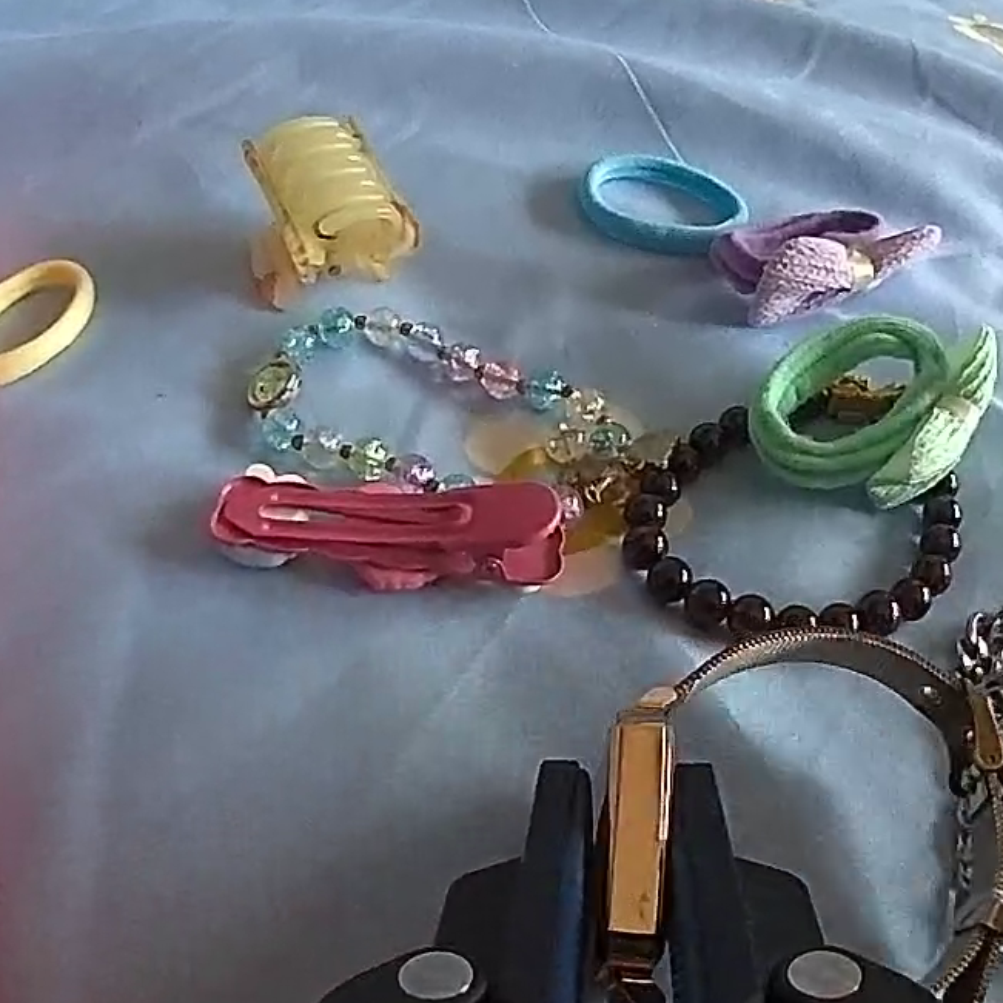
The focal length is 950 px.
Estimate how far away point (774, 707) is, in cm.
14.7
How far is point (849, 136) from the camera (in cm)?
24.2
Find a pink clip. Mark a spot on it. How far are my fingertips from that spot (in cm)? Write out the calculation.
Where the fingertips would meet: pixel (621, 799), depth ≈ 13.1 cm
Pink clip: pixel (396, 535), depth ≈ 15.2 cm
Ahead = object depth - fingertip depth = 15.2 - 13.1 = 2.1 cm
Right of the fingertips ≈ -3.7 cm
Down from the fingertips ≈ -3.7 cm
Total distance = √(ahead² + right² + down²) = √(2.1² + (-3.7)² + (-3.7)²) = 5.6 cm
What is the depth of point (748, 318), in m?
0.205
